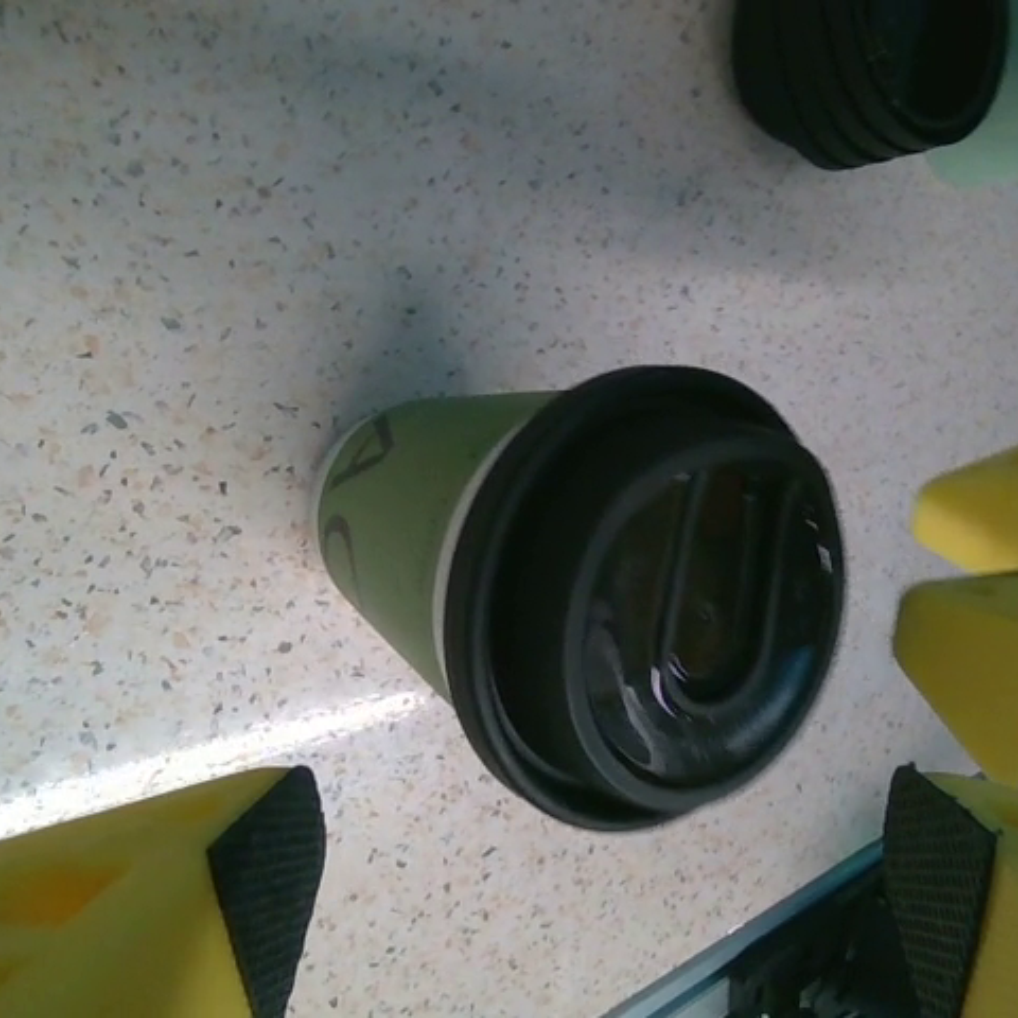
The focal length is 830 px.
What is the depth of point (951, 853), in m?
0.077
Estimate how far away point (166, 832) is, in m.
0.073
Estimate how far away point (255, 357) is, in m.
0.212
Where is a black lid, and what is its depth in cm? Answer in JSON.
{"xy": [645, 594], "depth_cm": 14.4}
